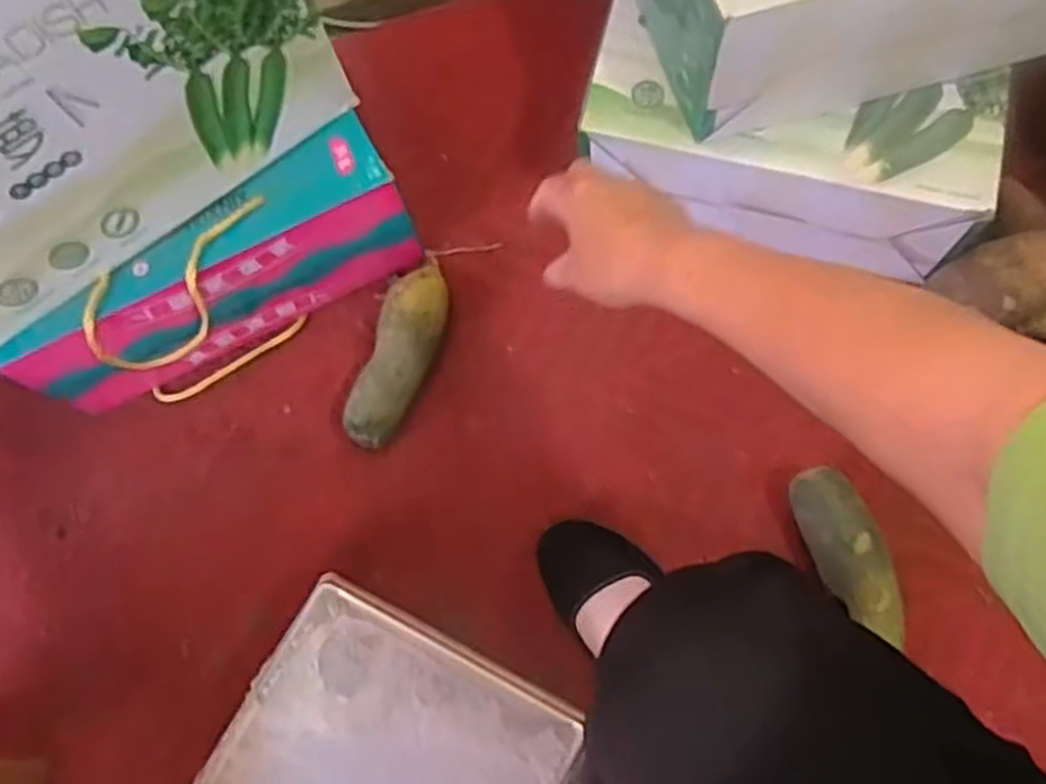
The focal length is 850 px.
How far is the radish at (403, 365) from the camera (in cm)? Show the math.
Opposite edges: (435, 259), (365, 449)
True size ≈ 18.3 cm
Apparent size = √((435 - 365)² + (449 - 259)²) = 202 px
Depth = focal length · true size / apparent size = 850 · 18.3 / 202 = 77.0 cm
